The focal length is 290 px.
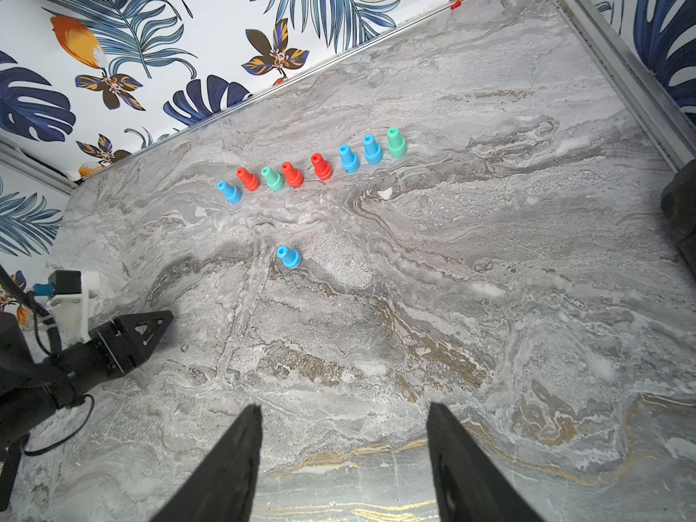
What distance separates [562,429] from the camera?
0.26 meters

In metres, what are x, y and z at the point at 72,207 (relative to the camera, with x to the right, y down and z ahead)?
(-0.688, -0.124, 0.726)

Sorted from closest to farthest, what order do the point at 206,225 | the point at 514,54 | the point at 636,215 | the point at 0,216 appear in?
the point at 636,215
the point at 514,54
the point at 206,225
the point at 0,216

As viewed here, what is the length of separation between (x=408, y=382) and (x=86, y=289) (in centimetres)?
42.7

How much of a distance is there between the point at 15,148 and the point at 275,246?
0.79 meters

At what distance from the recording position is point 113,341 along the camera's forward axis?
1.236 ft

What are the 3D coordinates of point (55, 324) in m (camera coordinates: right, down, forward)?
(-0.358, 0.072, 0.358)

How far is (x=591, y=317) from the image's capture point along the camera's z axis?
284 mm

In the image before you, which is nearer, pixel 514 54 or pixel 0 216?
pixel 514 54

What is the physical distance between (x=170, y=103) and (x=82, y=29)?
0.558 feet

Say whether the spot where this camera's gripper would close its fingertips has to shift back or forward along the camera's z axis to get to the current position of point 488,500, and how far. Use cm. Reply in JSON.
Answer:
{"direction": "back", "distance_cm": 3.6}

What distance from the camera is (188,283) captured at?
491 mm

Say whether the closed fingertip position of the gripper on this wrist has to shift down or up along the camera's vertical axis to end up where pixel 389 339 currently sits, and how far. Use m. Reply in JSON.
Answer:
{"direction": "down", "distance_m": 0.036}

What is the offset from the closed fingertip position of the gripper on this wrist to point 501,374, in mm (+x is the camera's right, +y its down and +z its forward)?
(152, 56, 198)

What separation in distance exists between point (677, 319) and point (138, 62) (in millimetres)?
903

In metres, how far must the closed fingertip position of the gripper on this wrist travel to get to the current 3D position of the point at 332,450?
0.27

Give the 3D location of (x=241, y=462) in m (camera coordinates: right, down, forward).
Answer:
(-0.028, 0.050, 0.079)

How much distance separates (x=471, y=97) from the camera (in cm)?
42.1

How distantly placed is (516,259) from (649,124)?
8.16 inches

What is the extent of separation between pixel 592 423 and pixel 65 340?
1.949 feet

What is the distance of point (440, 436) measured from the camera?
8.5 centimetres

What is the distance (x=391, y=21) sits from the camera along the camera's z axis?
0.56 meters

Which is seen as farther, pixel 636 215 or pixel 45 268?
pixel 45 268

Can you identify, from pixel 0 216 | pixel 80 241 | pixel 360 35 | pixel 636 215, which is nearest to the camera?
pixel 636 215

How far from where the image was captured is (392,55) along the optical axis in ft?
1.68

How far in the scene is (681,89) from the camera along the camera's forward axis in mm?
355

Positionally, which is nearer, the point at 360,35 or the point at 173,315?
the point at 173,315
